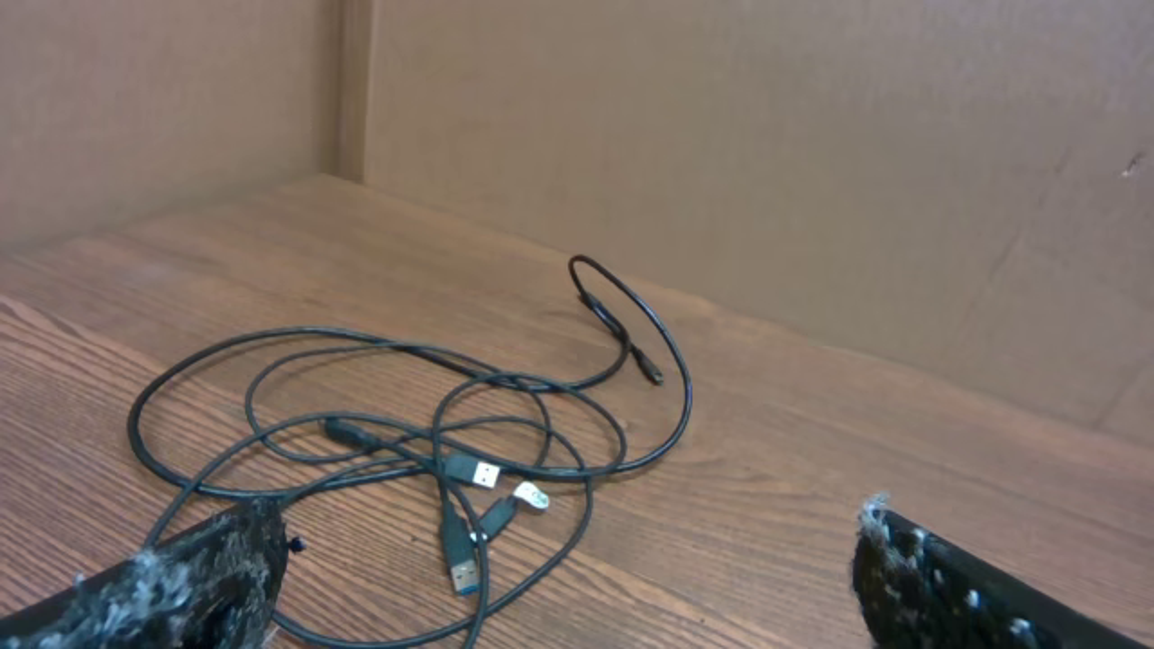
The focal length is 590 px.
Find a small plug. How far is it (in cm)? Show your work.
Position in the image: (466, 469)
Edges: (445, 461), (496, 480)
Span in pixels = sqrt((496 - 445)^2 + (480 - 461)^2) = 54 px
Physical span: about 3.1 cm
Depth = focal length * physical span / span in pixels = 590 * 3.1 / 54 = 33.9 cm
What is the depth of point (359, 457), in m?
0.33
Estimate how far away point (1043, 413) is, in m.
0.56
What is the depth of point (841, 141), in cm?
52.8
